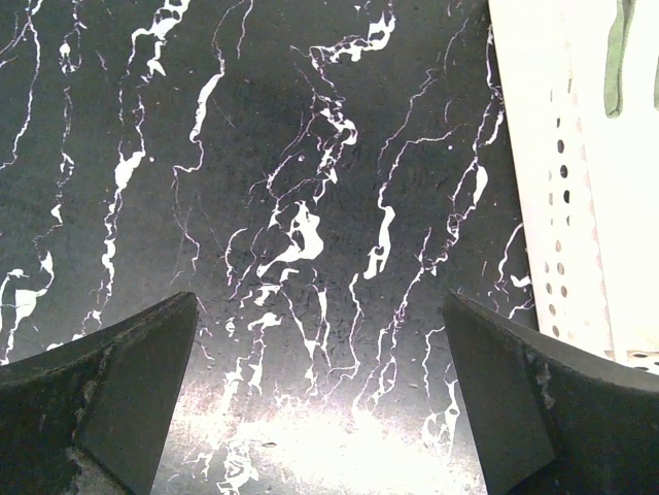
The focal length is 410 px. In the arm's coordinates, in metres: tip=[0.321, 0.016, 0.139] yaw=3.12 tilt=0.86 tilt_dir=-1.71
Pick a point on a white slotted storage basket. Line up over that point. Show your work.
White slotted storage basket: pixel (582, 278)
Spot straight below the gripper: (296, 275)
Error right in the image ≈ 0.163 m
Error up in the image ≈ 0.002 m
Image right, in the arm's axes = (cos(yaw), sin(yaw)) = (cos(3.12), sin(3.12)) = (-1.000, 0.022)
Image up, in the arm's axes = (-sin(yaw), cos(yaw)) = (-0.022, -1.000)
Move = error right × image right + error up × image up = 0.163 × (-1.000, 0.022) + 0.002 × (-0.022, -1.000) = (-0.163, 0.002) m
Target = tip + move = (0.321, 0.016) + (-0.163, 0.002) = (0.158, 0.018) m
Length of the move = √((-0.163)² + 0.002²) = 0.163 m
Lined up before moving (within 0.02 m)? 0.163 ≥ 0.02, so no
